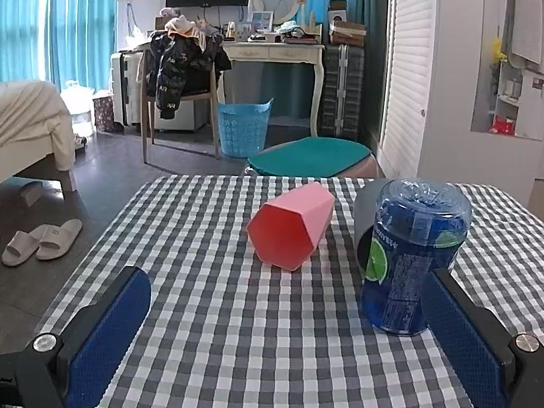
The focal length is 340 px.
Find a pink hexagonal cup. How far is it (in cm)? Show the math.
Pixel: (291, 225)
Edges: (265, 203), (319, 243)
Apparent size = √((319 − 265)² + (243 − 203)²) = 67 px
Real size ≈ 6.1 cm
Distance = focal length × real size ÷ apparent size = 340 × 6.1 ÷ 67 = 31.0 cm
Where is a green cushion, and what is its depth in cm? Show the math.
Pixel: (309, 156)
Edges: (257, 154), (361, 160)
Apparent size = √((361 − 257)² + (160 − 154)²) = 104 px
Real size ≈ 23.6 cm
Distance = focal length × real size ÷ apparent size = 340 × 23.6 ÷ 104 = 77.2 cm
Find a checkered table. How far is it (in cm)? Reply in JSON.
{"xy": [270, 361], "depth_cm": 21.6}
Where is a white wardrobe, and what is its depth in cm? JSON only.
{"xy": [415, 43], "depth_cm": 141.4}
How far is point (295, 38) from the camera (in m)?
2.301
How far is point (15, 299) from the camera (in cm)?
81.1
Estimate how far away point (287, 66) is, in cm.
264.0
